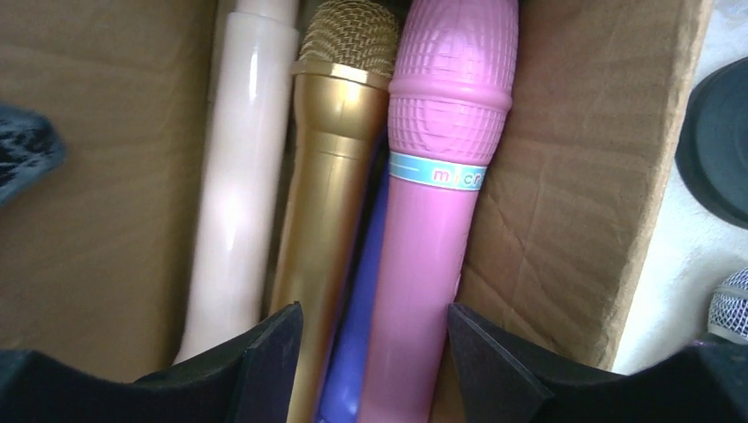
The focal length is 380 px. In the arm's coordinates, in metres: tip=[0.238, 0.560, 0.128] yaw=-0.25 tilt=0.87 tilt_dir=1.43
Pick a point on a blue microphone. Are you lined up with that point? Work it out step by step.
Blue microphone: pixel (350, 361)
Spot straight below the gripper: (375, 309)
Error right in the picture ≈ -0.013 m
Error up in the picture ≈ -0.024 m
Picture right, in the arm's axes = (cos(yaw), sin(yaw)) = (cos(-0.25), sin(-0.25)) = (0.969, -0.247)
Picture up, in the arm's axes = (-sin(yaw), cos(yaw)) = (0.247, 0.969)
Move = error right · picture right + error up · picture up = -0.013 · (0.969, -0.247) + (-0.024) · (0.247, 0.969) = (-0.019, -0.020) m
New position = tip + move = (0.238, 0.560) + (-0.019, -0.020) = (0.219, 0.540) m
Length of the move = √((-0.019)² + (-0.020)²) = 0.028 m
Lined up (within 0.02 m)? 0.028 ≥ 0.02, so no
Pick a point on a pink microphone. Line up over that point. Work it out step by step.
Pink microphone: pixel (432, 220)
Spot straight below the gripper: (375, 309)
Error right in the picture ≈ 0.023 m
Error up in the picture ≈ 0.033 m
Picture right, in the arm's axes = (cos(yaw), sin(yaw)) = (cos(-0.25), sin(-0.25)) = (0.969, -0.247)
Picture up, in the arm's axes = (-sin(yaw), cos(yaw)) = (0.247, 0.969)
Move = error right · picture right + error up · picture up = 0.023 · (0.969, -0.247) + 0.033 · (0.247, 0.969) = (0.030, 0.026) m
New position = tip + move = (0.238, 0.560) + (0.030, 0.026) = (0.268, 0.586) m
Length of the move = √(0.030² + 0.026²) = 0.040 m
Already lined up (within 0.02 m)? 0.040 ≥ 0.02, so no
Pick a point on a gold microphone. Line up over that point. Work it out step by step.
Gold microphone: pixel (322, 176)
Spot straight below the gripper: (375, 309)
Error right in the picture ≈ -0.019 m
Error up in the picture ≈ 0.052 m
Picture right, in the arm's axes = (cos(yaw), sin(yaw)) = (cos(-0.25), sin(-0.25)) = (0.969, -0.247)
Picture up, in the arm's axes = (-sin(yaw), cos(yaw)) = (0.247, 0.969)
Move = error right · picture right + error up · picture up = -0.019 · (0.969, -0.247) + 0.052 · (0.247, 0.969) = (-0.006, 0.055) m
New position = tip + move = (0.238, 0.560) + (-0.006, 0.055) = (0.232, 0.615) m
Length of the move = √((-0.006)² + 0.055²) = 0.055 m
Already lined up (within 0.02 m)? 0.055 ≥ 0.02, so no
